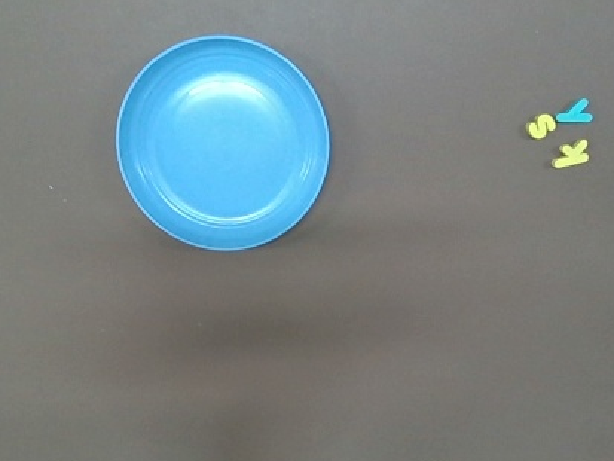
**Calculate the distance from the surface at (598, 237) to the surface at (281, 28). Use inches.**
About 14.9 in

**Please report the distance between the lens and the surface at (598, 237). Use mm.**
About 596 mm

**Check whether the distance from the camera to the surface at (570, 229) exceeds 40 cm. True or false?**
True

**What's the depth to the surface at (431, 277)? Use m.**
About 0.599 m

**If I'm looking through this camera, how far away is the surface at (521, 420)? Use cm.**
About 64.2 cm

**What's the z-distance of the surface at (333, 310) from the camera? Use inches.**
About 23.7 in

